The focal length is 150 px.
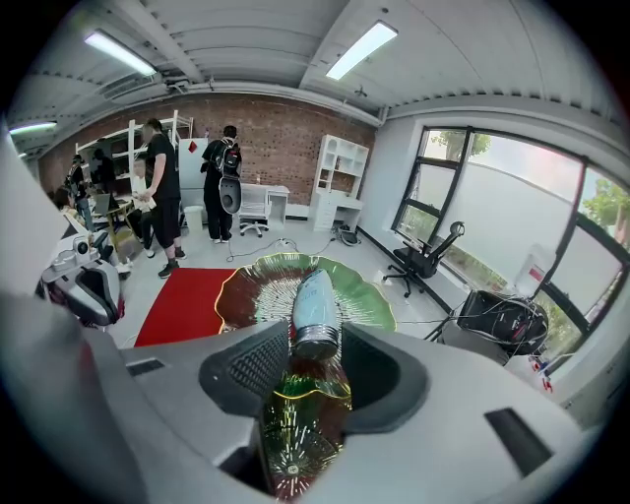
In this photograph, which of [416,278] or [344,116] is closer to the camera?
[416,278]

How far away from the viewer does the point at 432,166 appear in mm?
2069

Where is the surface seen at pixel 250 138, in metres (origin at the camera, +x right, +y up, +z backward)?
(-1.261, 2.224, -2.399)

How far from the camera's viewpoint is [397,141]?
7.724ft

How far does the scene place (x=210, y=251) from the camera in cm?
186.3

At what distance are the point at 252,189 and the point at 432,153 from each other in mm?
3201

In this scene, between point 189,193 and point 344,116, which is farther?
point 344,116

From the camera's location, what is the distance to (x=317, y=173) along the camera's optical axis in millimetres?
3014

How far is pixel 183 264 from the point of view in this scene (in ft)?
5.03

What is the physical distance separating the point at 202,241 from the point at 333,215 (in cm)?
248.0

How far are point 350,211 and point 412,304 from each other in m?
2.47

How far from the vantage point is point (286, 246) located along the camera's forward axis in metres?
2.37

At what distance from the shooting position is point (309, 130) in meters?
2.61

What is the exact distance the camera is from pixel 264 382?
0.06 m

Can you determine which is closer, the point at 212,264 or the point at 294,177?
the point at 212,264

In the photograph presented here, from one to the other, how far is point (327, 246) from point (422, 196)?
80.94 inches

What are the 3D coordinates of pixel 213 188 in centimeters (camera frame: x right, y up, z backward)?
(-134.8, 83.1, -167.8)

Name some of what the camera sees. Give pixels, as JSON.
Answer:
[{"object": "tube", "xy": [318, 303]}]
